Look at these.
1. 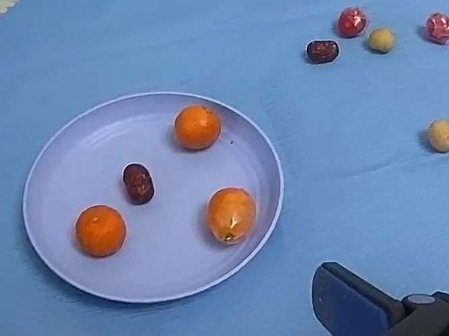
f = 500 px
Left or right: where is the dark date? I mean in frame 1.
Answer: left
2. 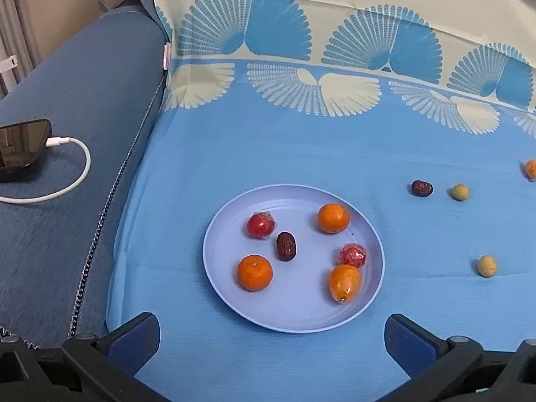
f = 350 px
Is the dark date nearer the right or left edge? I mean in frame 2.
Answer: right
